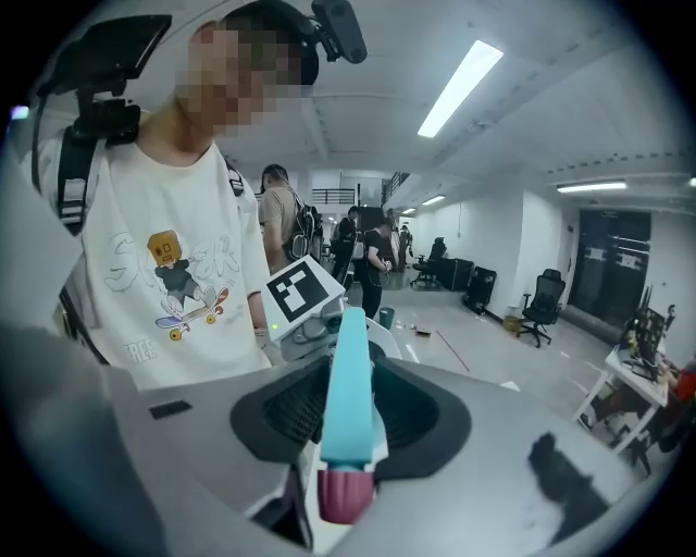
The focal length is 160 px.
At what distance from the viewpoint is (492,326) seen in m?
2.40

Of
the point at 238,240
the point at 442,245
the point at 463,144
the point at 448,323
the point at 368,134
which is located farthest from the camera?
the point at 442,245

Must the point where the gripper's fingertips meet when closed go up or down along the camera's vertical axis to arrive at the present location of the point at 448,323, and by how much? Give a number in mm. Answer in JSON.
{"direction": "down", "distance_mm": 746}

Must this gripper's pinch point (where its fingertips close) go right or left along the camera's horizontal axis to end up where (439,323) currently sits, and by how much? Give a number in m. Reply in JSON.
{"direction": "right", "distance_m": 1.583}

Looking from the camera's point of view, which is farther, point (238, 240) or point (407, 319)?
point (407, 319)

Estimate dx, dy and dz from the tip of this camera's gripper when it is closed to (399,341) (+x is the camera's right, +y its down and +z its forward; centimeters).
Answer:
(70.1, 83.6, 213.1)

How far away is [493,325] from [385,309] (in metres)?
2.12

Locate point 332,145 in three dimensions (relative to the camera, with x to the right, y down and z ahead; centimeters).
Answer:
(-34.7, -243.4, 249.5)

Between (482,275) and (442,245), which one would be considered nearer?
(482,275)

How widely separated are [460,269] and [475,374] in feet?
8.61

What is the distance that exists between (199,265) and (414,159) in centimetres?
378.3

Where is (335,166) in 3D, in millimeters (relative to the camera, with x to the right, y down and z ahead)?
(-331, -2344, 3039)

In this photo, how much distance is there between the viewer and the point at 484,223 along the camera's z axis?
9.491ft

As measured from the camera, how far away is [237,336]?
24.1cm

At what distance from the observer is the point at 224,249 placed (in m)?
0.22

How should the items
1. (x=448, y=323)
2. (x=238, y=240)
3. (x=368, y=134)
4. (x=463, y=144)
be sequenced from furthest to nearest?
(x=448, y=323) > (x=368, y=134) > (x=463, y=144) > (x=238, y=240)

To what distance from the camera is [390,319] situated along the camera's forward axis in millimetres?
2554

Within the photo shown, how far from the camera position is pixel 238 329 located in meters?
0.25

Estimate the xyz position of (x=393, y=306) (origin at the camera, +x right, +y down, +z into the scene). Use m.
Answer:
(0.911, 0.589, 3.505)

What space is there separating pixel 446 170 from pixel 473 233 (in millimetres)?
1562

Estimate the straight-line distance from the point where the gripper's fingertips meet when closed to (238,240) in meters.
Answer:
0.27

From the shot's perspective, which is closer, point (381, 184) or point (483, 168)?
point (483, 168)

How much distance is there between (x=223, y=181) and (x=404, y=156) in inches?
139.97

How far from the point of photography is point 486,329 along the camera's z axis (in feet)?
7.77

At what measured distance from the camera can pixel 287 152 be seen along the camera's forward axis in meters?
2.72

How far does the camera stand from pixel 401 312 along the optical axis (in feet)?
10.31

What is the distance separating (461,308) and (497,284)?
937 millimetres
